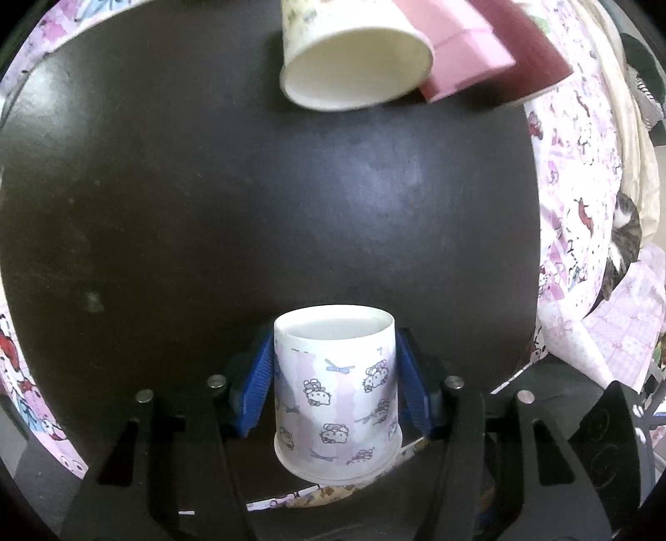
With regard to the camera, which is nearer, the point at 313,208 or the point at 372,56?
the point at 372,56

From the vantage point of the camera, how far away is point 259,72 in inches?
4.15

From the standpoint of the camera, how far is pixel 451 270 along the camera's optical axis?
173 millimetres

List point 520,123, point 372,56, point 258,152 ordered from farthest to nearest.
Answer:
point 520,123, point 258,152, point 372,56

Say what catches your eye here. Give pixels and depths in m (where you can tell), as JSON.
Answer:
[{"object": "dark round table", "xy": [208, 186], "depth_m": 0.112}, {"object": "printed pink cloth", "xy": [582, 186]}, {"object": "cat", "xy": [624, 241]}]

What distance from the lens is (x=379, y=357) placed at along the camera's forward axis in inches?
3.75

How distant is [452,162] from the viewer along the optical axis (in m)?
0.156

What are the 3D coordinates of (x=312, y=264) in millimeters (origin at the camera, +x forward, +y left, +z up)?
(139, 12, 1)

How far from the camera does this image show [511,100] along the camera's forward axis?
0.131 meters

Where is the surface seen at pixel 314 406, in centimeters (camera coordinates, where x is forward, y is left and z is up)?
(9.1, 0.8, -5.5)

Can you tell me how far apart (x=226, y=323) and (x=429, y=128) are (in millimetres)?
175

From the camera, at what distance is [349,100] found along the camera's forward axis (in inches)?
4.62

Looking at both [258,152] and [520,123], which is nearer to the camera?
[258,152]

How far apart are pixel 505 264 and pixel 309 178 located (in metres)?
0.184

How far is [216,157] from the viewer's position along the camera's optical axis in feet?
0.362

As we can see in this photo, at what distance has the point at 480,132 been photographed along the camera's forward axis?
15.9 centimetres

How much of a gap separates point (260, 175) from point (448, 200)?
0.402 ft

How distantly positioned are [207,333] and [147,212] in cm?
7.4
